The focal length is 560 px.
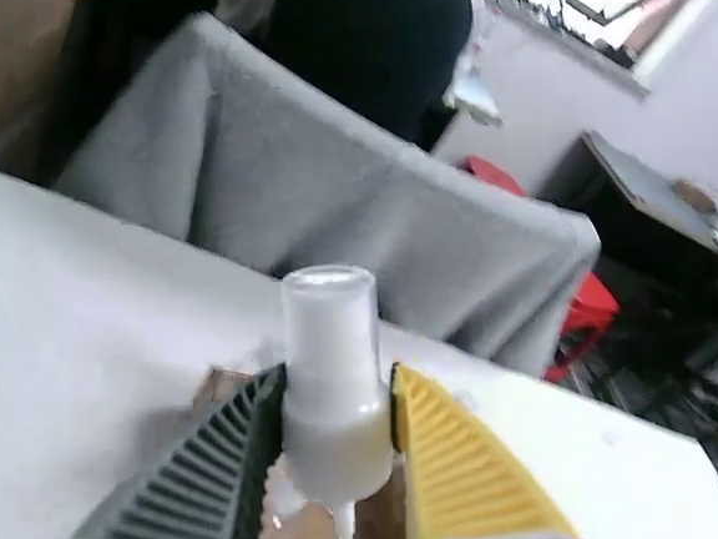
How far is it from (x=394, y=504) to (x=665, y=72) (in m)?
2.317

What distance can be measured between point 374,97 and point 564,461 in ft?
1.960

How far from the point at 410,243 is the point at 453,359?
0.472 feet

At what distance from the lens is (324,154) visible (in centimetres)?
51.8

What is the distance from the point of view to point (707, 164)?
2.356 m

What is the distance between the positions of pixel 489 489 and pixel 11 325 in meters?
0.435

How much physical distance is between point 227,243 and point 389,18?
462mm

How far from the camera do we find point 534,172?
2.498 metres

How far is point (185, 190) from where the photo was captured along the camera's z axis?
54.7 centimetres

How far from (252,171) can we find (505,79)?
79.24 inches

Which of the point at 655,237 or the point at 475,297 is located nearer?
the point at 475,297

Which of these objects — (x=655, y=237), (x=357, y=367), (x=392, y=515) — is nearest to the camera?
(x=357, y=367)

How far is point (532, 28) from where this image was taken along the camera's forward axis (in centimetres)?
217.6

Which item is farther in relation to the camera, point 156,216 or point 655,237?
point 655,237

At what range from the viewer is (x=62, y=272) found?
18.65 inches

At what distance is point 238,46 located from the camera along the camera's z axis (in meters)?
0.487

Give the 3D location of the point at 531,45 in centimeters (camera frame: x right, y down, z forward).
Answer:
(67.6, -87.7, 221.2)

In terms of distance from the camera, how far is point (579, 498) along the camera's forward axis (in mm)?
555

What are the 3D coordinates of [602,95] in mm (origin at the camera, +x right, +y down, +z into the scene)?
(980, -700, 2277)

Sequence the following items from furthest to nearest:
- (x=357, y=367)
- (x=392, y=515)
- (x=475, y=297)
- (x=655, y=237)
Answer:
(x=655, y=237) → (x=475, y=297) → (x=392, y=515) → (x=357, y=367)

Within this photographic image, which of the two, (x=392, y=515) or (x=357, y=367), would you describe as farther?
(x=392, y=515)

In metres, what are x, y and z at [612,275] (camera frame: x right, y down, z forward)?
(1.000, 0.022, 2.237)

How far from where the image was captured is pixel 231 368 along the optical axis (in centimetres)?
48.0
